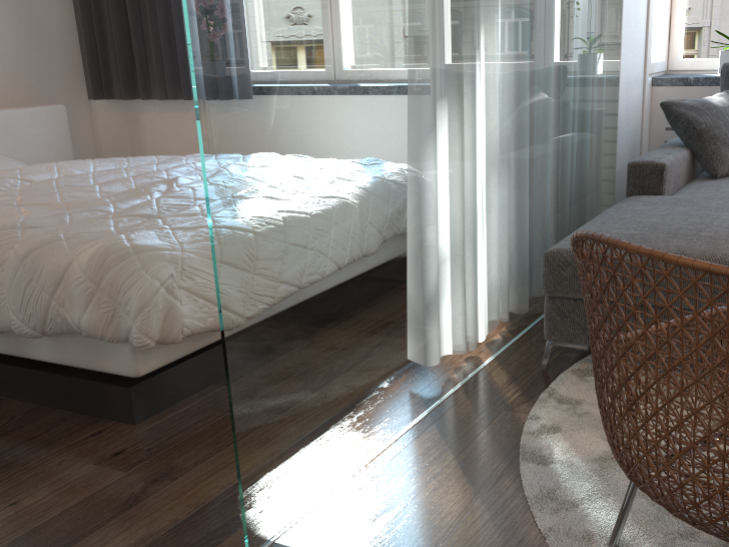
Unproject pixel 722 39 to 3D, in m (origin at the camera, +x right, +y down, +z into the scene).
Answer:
(22.88, -14.91, 56.88)

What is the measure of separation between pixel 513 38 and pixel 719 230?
90 centimetres

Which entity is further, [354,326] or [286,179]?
[354,326]

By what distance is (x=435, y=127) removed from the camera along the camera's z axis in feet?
8.09

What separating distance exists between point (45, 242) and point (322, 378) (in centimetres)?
102

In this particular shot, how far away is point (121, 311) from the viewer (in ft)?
8.11

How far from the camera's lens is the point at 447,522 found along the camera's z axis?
1.97 metres

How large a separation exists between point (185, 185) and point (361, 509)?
1712mm

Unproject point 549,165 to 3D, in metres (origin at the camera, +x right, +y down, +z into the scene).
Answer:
(0.69, -0.40, 3.32)

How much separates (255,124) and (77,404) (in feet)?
4.37

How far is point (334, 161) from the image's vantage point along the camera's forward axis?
2045 millimetres

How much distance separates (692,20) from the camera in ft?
190

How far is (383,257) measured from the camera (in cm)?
227

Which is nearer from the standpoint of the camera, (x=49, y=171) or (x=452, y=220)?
(x=452, y=220)

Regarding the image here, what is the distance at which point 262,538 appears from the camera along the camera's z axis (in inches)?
75.2

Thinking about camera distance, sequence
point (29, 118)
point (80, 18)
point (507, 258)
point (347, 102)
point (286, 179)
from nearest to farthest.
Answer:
point (286, 179), point (347, 102), point (507, 258), point (29, 118), point (80, 18)

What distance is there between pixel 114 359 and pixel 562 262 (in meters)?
1.37

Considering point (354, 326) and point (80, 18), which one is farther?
point (80, 18)

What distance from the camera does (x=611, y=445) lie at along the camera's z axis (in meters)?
1.68

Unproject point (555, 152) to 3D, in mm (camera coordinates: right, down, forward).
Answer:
(722, -454, 3365)

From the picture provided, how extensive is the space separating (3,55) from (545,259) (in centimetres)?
369

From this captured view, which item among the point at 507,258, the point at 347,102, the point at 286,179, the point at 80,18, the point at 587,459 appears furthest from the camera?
the point at 80,18

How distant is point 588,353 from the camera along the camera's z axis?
9.83 ft
